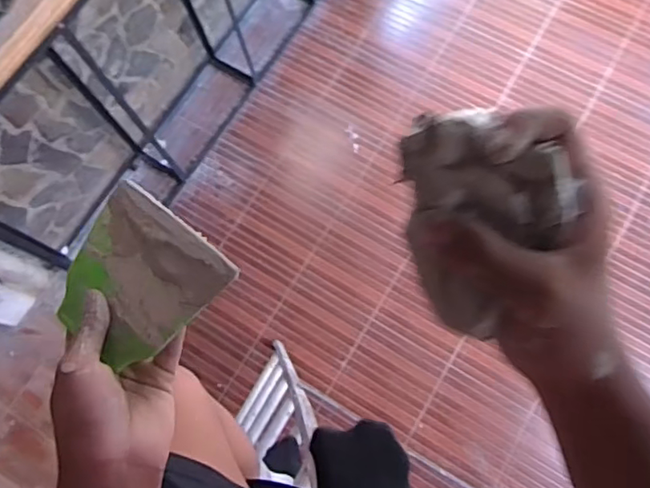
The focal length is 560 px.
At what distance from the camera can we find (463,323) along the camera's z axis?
237 millimetres

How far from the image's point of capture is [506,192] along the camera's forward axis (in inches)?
8.96

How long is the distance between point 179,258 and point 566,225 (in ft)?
0.830

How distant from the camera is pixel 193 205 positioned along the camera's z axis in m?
2.755

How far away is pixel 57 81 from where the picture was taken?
2.211 m

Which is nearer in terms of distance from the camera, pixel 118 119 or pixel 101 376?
pixel 101 376

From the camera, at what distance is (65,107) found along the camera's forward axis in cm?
233.6

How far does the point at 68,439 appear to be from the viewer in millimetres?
336

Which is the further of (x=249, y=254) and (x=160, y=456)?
(x=249, y=254)

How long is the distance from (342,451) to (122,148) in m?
2.506

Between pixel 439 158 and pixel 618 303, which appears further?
pixel 618 303

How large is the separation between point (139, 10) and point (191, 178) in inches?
30.51

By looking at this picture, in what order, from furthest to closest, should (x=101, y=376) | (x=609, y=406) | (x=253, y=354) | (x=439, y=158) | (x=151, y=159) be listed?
(x=151, y=159)
(x=253, y=354)
(x=101, y=376)
(x=609, y=406)
(x=439, y=158)

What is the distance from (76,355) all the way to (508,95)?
2.643 meters

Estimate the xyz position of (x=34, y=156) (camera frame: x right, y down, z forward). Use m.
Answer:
(-1.199, -0.359, 2.359)

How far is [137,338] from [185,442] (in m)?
0.307

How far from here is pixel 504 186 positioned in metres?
0.227

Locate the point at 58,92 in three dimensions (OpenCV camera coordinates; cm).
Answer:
(-104.8, -59.6, 225.3)

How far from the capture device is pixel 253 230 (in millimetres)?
2712

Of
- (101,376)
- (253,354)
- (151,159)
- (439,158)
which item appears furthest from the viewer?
(151,159)

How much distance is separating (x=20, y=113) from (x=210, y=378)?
4.339 feet

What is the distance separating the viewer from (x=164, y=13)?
2568 millimetres

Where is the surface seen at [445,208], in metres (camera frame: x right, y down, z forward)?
(0.049, -0.015, 0.230)
